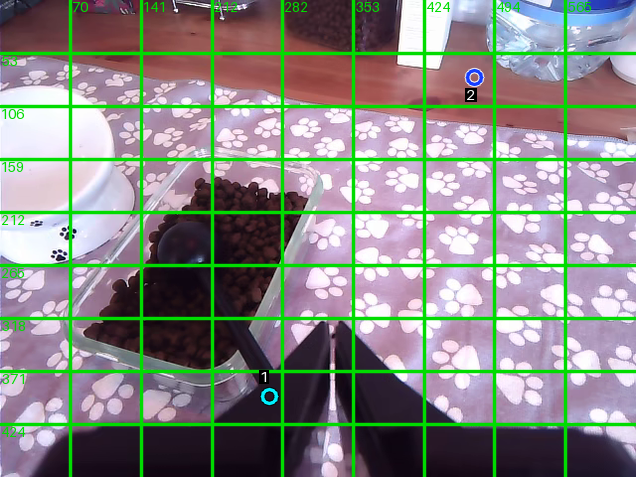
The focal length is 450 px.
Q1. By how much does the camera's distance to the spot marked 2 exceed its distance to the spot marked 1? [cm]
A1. 46.5 cm

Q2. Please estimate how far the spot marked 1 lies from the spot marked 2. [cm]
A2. 55.4 cm

